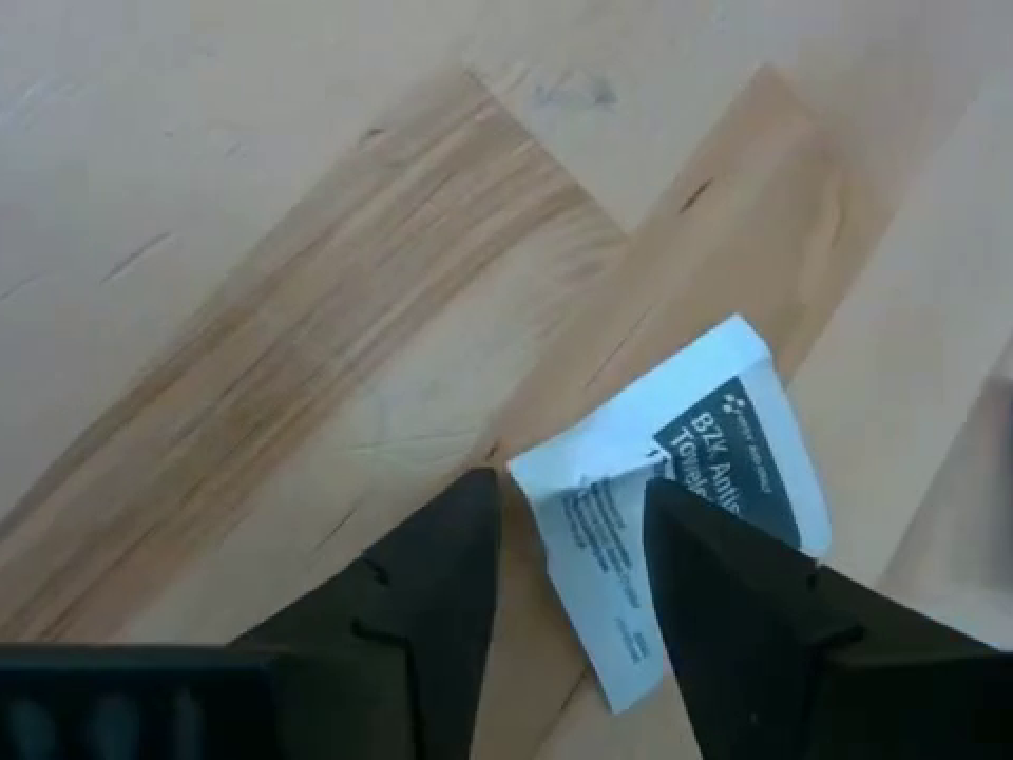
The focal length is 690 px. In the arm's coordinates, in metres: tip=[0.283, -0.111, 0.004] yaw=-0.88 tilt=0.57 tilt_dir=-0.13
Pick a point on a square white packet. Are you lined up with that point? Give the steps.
Square white packet: pixel (613, 554)
Where the gripper would land: (558, 504)
Error right in the image ≈ 0.011 m
Error up in the image ≈ -0.009 m
Image right, in the arm's axes = (cos(yaw), sin(yaw)) = (cos(-0.88), sin(-0.88)) = (0.637, -0.771)
Image up, in the arm's axes = (-sin(yaw), cos(yaw)) = (0.771, 0.637)
Move = error right * image right + error up * image up = 0.011 * (0.637, -0.771) + (-0.009) * (0.771, 0.637) = (0.000, -0.014) m
New position = tip + move = (0.283, -0.111) + (0.000, -0.014) = (0.283, -0.125) m
Length of the move = sqrt(0.000^2 + (-0.014)^2) = 0.014 m
Lined up (within 0.02 m)? 0.014 < 0.02, so yes
